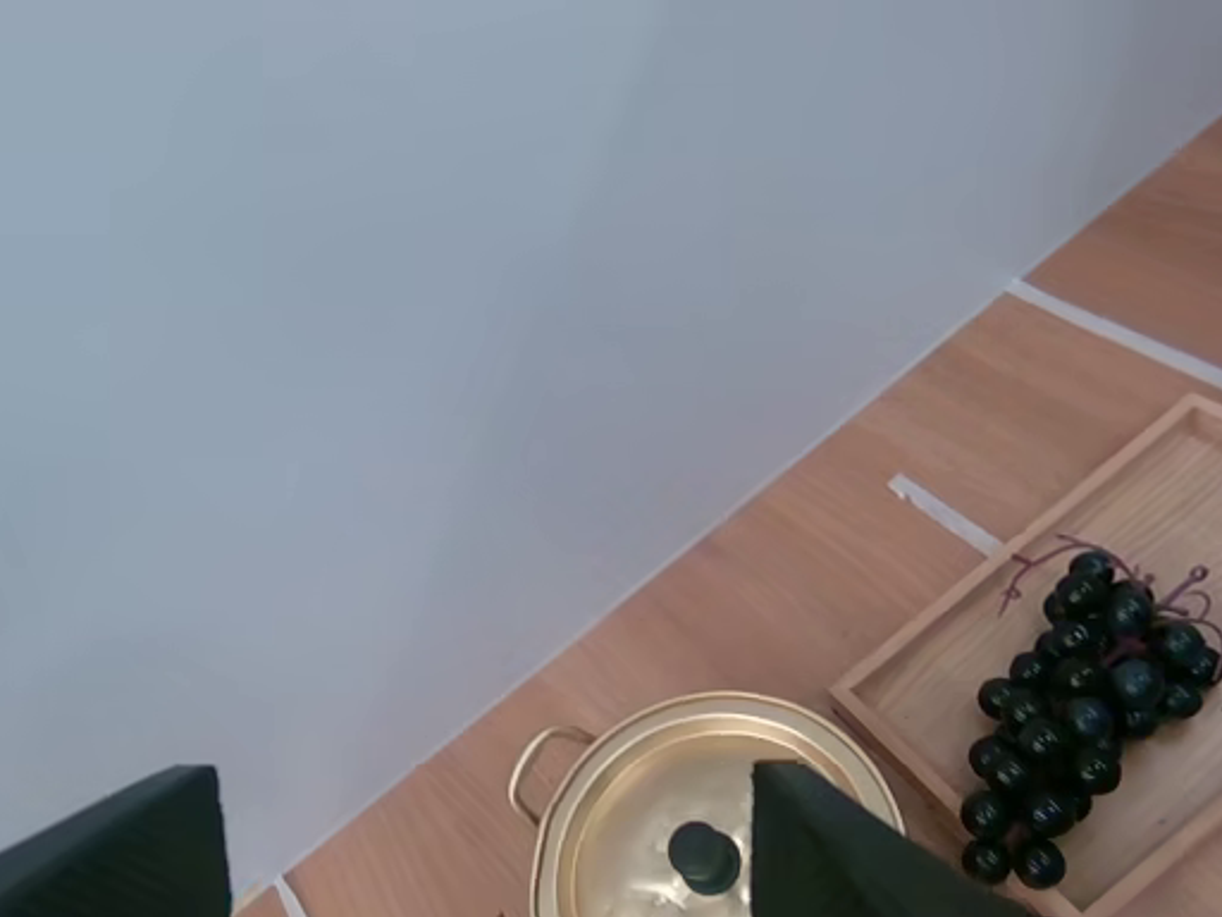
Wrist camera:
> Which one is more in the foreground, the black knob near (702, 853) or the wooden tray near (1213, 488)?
black knob
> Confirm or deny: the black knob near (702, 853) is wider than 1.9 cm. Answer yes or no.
yes
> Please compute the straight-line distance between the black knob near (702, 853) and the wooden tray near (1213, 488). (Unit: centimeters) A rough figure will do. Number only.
34
